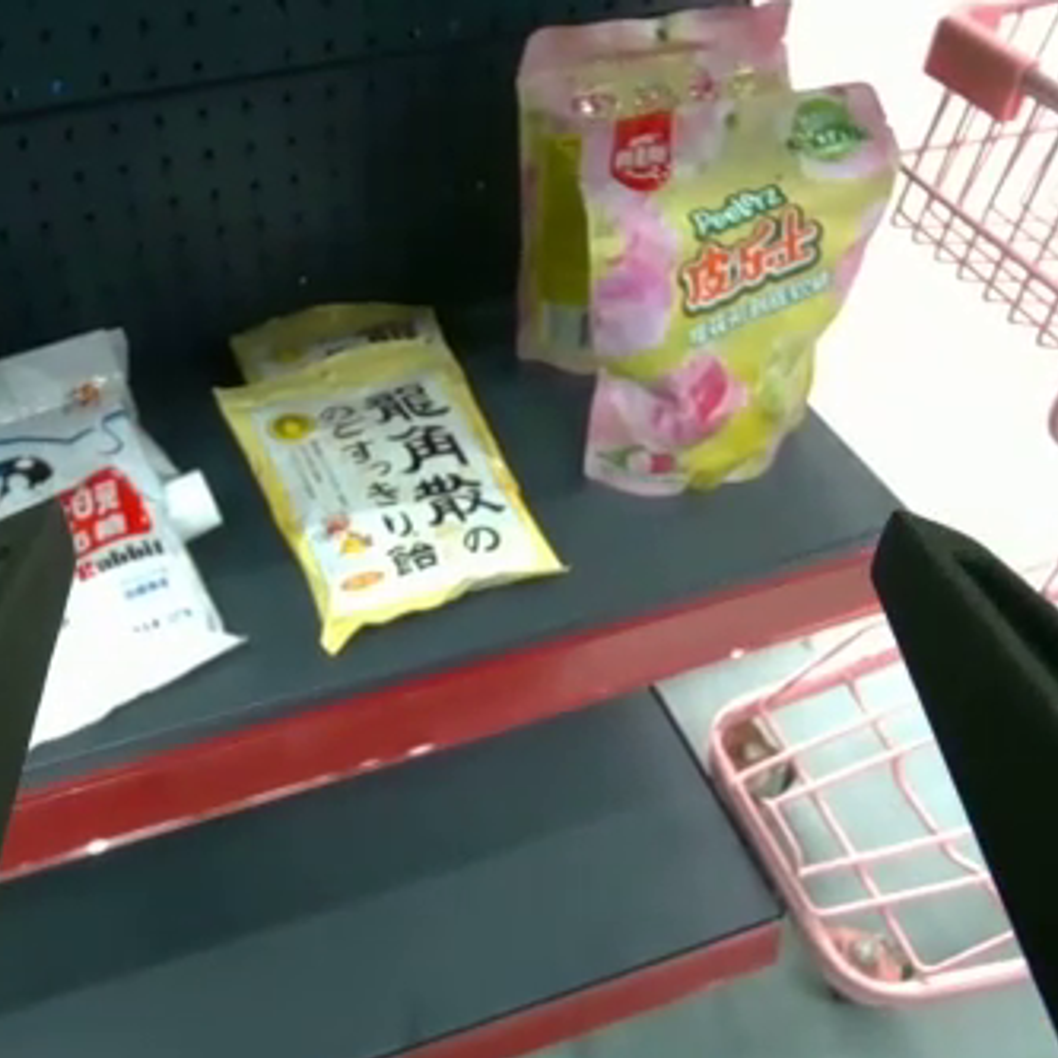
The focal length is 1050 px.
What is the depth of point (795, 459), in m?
0.610
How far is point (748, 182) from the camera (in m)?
0.505
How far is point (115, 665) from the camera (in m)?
0.489
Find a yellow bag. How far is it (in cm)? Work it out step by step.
Pixel: (363, 440)
Edge pixels: (271, 509), (482, 419)
Apparent span = √((482 - 271)² + (509 - 419)²) = 229 px
Actual span ≈ 13.1 cm
Depth = focal length · actual span / apparent span = 1050 · 13.1 / 229 = 60.1 cm
